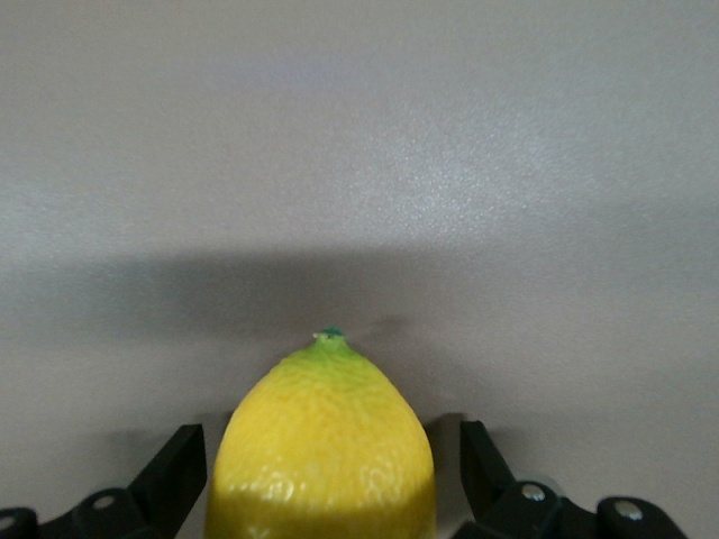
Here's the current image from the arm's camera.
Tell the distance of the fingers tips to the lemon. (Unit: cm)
6.2 centimeters.
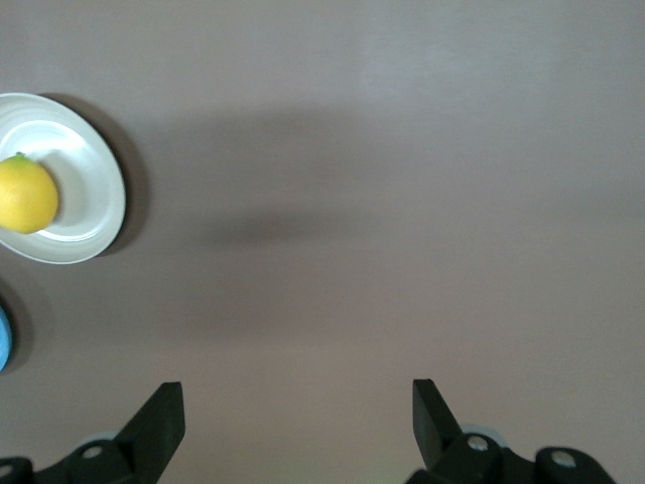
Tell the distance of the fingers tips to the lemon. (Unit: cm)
42.0 centimeters.
